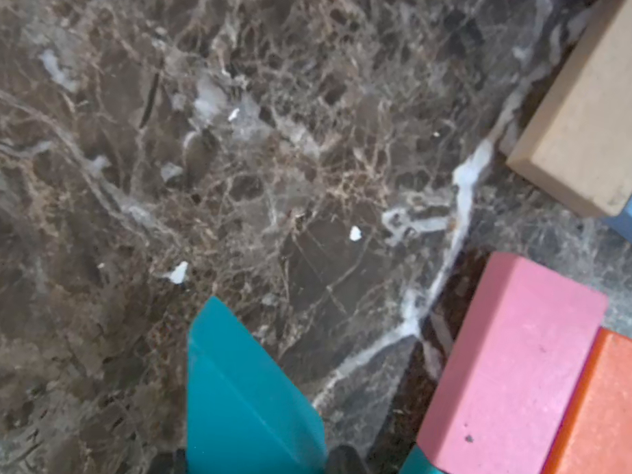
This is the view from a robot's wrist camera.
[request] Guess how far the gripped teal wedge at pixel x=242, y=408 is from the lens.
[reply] about 8.8 centimeters
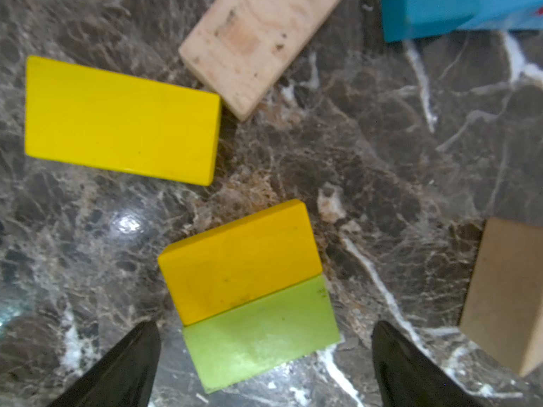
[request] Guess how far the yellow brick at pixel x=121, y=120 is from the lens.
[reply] about 7.6 centimeters
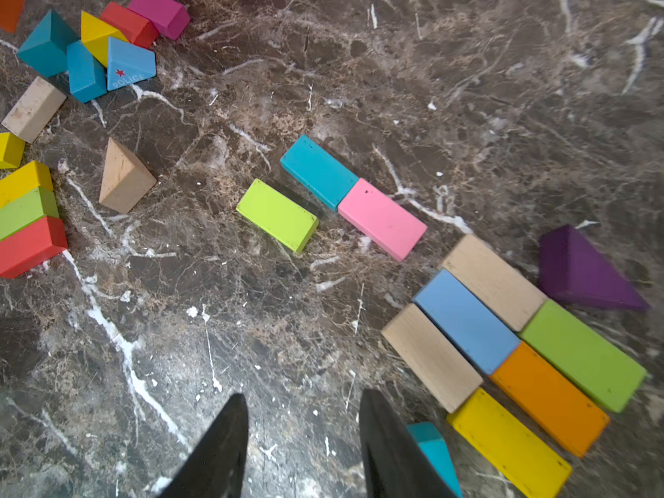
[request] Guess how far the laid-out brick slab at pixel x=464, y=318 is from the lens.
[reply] about 19.3 centimeters
